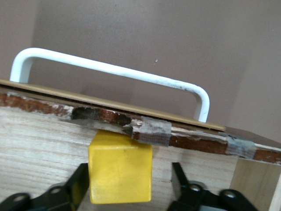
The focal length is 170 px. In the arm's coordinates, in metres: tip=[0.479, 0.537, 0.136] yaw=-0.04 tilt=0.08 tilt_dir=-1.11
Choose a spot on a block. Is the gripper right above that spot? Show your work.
Block: pixel (121, 172)
Going straight down, the gripper lands at: (130, 168)
Offset right in the image ~ -0.006 m
Offset up in the image ~ 0.017 m, after correcting for the viewing angle (in raw pixels, the point is below the landing spot)
Image right, in the arm's axes = (cos(yaw), sin(yaw)) = (cos(-0.04), sin(-0.04)) = (0.999, -0.040)
Image up, in the arm's axes = (-sin(yaw), cos(yaw)) = (0.040, 0.999)
Move = offset right * image right + offset up * image up = -0.006 * (0.999, -0.040) + 0.017 * (0.040, 0.999) = (-0.005, 0.017) m
Goal = tip + move = (0.479, 0.537) + (-0.005, 0.017) = (0.474, 0.554) m
Length of the move = sqrt((-0.005)**2 + 0.017**2) = 0.018 m
Lined up (within 0.02 m)? 0.018 < 0.02, so yes
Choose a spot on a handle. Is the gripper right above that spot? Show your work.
Handle: pixel (114, 67)
Going straight down, the gripper lands at: (130, 168)
Offset right in the image ~ -0.010 m
Offset up in the image ~ 0.094 m
Image right, in the arm's axes = (cos(yaw), sin(yaw)) = (cos(-0.04), sin(-0.04)) = (0.999, -0.040)
Image up, in the arm's axes = (-sin(yaw), cos(yaw)) = (0.040, 0.999)
Move = offset right * image right + offset up * image up = -0.010 * (0.999, -0.040) + 0.094 * (0.040, 0.999) = (-0.006, 0.094) m
Goal = tip + move = (0.479, 0.537) + (-0.006, 0.094) = (0.473, 0.631) m
Length of the move = sqrt((-0.006)**2 + 0.094**2) = 0.094 m
Lined up (within 0.02 m)? 0.094 >= 0.02, so no
